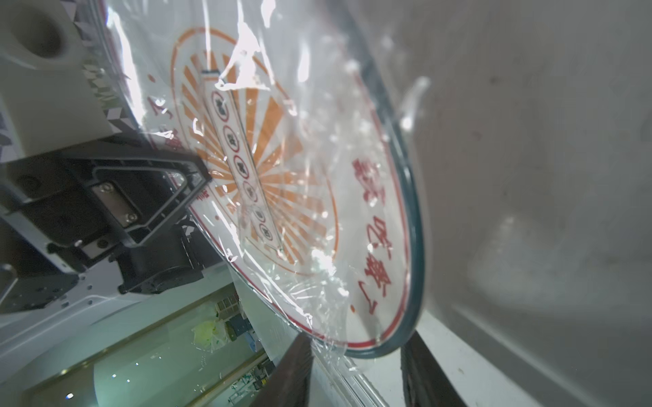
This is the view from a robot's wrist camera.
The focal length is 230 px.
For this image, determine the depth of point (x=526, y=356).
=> 77 millimetres.
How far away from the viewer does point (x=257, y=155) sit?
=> 106 millimetres.
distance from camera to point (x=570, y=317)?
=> 63 millimetres.
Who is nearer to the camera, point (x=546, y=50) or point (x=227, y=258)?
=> Point (x=546, y=50).
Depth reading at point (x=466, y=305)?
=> 88 millimetres.
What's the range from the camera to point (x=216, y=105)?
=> 107 millimetres.
